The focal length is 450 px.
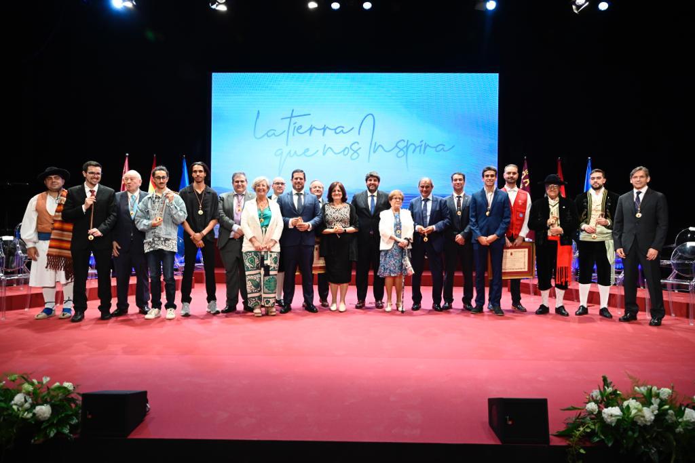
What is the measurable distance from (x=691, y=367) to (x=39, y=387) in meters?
3.79

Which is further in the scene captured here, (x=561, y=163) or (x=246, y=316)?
(x=561, y=163)

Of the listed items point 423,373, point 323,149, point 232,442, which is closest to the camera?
point 232,442

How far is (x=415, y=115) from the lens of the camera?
8.14 meters

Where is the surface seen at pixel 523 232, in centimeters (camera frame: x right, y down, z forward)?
(206, 2, 523)

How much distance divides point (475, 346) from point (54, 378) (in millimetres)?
2862

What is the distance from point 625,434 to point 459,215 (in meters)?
3.60

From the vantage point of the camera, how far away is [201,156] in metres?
8.73

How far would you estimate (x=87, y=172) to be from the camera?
450 cm

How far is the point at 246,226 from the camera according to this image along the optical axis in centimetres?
470

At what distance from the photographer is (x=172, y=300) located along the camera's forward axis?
4.66 metres

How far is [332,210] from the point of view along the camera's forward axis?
16.9 feet

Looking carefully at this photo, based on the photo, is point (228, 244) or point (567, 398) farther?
point (228, 244)

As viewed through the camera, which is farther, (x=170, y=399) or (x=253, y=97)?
(x=253, y=97)

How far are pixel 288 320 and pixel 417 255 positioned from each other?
66.5 inches

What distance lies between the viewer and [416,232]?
207 inches

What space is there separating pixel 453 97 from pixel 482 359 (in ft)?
20.0

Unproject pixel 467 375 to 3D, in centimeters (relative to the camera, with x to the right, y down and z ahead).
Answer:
(74, 89, 275)

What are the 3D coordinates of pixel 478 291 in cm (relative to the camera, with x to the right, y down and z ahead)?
(147, 68, 505)

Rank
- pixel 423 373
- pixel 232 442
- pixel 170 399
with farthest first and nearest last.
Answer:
1. pixel 423 373
2. pixel 170 399
3. pixel 232 442

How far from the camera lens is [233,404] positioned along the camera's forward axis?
2.25 meters

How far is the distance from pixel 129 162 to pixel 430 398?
798 centimetres

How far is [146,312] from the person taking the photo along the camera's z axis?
15.6 feet
